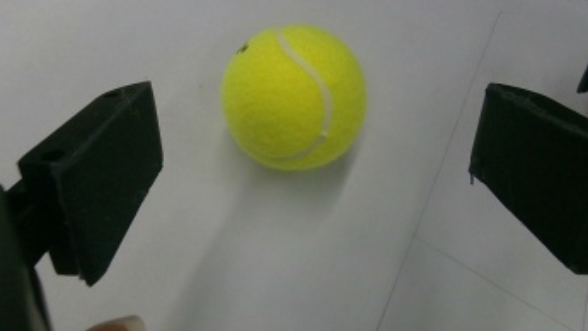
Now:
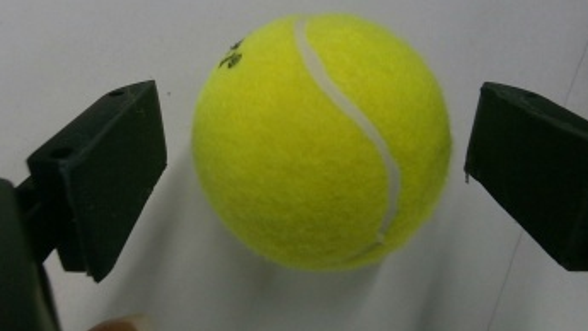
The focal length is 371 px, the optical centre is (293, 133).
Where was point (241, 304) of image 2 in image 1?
[253, 218]
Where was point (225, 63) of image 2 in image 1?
[239, 51]
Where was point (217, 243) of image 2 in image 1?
[236, 180]
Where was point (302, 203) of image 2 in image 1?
[286, 117]
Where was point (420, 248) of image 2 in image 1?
[372, 183]
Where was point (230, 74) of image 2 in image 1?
[246, 58]
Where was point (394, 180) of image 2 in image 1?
[334, 104]
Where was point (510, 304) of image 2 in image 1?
[437, 219]
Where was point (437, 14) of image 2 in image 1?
[379, 35]
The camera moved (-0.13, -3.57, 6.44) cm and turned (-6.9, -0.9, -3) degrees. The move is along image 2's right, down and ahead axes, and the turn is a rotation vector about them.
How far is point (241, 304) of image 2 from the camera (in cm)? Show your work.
Match in image 1: (253, 218)
Lens distortion: small
With the camera's turn undone = (253, 218) rotated by (6.9, 0.9, 3) degrees = (256, 170)
Shift in y = 170 − 304 = -134 px
Pixels from centre = 170 − 133 = 37 px
Depth = (focal length × move down − pixels from centre × move ahead) / shift = (371 × (-3.57) − 37 × 6.44) / (-134) = (-1324.47 − 238.28) / (-134) = -1562.75 / (-134) = 11.7 cm
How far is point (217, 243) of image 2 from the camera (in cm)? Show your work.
Match in image 1: (236, 180)
Lens distortion: small
With the camera's turn undone = (236, 180) rotated by (6.9, 0.9, 3) degrees = (241, 132)
Shift in y = 132 − 243 = -111 px
Pixels from centre = 132 − 133 = -1 px
Depth = (focal length × move down − pixels from centre × move ahead) / shift = (371 × (-3.57) − (-1) × 6.44) / (-111) = (-1324.47 − (-6.44)) / (-111) = -1318.03 / (-111) = 11.9 cm
